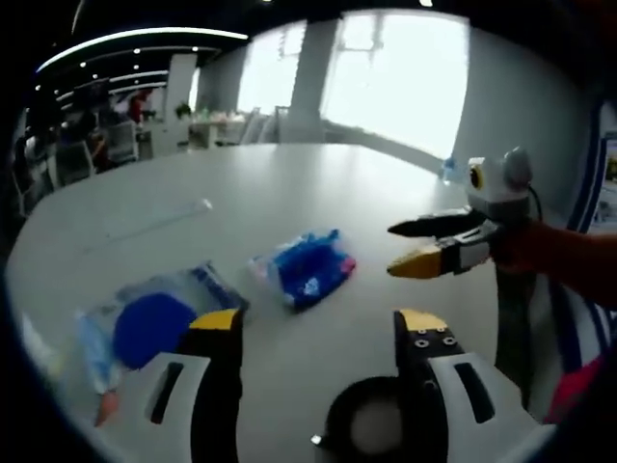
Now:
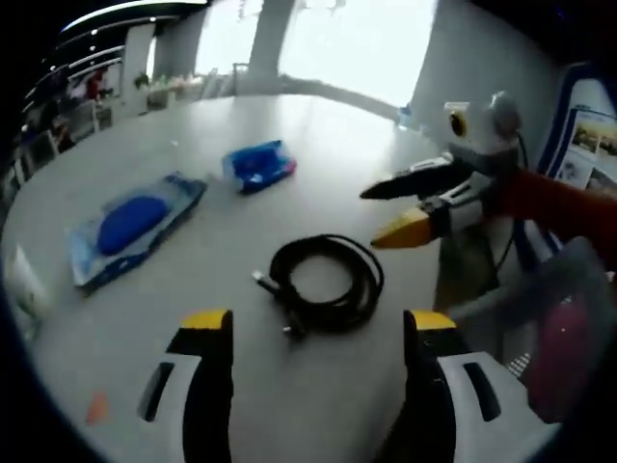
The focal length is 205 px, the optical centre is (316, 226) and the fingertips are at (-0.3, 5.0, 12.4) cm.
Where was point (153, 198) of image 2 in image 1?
[179, 302]
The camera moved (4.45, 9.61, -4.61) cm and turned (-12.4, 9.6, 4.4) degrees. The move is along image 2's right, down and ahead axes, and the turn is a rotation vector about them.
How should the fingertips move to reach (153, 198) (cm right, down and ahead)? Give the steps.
Match in image 1: (179, 302)
Lens distortion: too large to triangulate
Estimated depth: about 20.9 cm
Right of the camera: about -21.9 cm
Down from the camera: about -3.7 cm
From the fingertips = (right, down, depth) - fingertips = (-21.9, -3.7, 20.9) - (-0.3, 5.0, 12.4) = (-21.6, -8.7, 8.5) cm
Between the fingers? no
